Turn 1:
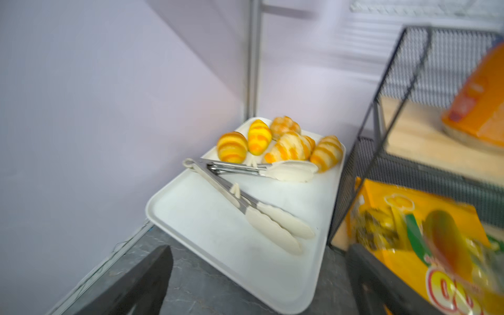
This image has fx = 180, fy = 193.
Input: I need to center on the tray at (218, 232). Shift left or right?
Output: Left.
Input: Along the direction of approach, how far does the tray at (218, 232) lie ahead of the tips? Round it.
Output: About 5 inches.
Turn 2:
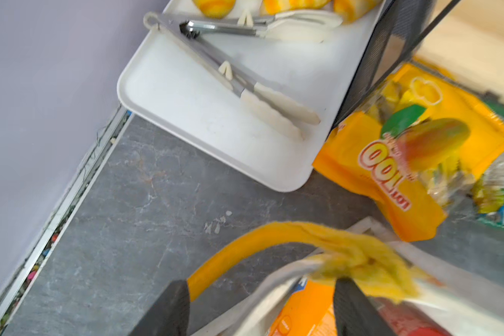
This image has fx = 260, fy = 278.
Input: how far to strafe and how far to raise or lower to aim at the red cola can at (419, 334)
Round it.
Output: Right: 5 inches, down: 5 inches.
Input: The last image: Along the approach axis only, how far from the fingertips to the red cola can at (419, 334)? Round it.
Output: About 2 inches.
